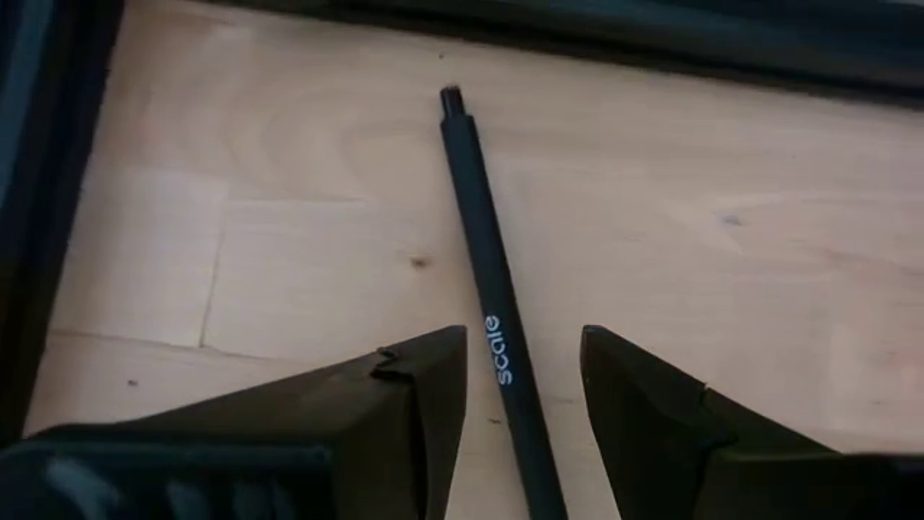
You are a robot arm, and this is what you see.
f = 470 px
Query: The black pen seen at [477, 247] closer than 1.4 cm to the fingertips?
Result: nope
